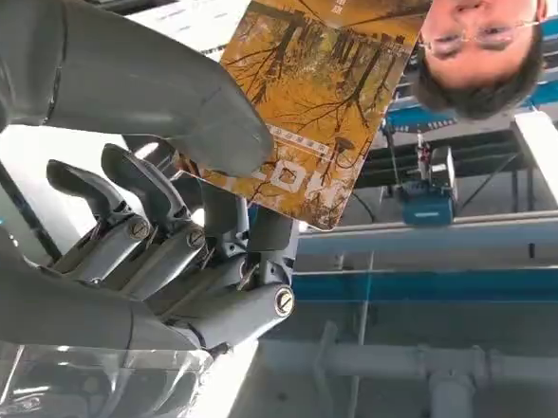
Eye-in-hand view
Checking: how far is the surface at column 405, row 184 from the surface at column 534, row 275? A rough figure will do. 1.0 meters
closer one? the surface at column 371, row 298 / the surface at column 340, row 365 the surface at column 340, row 365
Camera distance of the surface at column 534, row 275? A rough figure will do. 2.4 meters
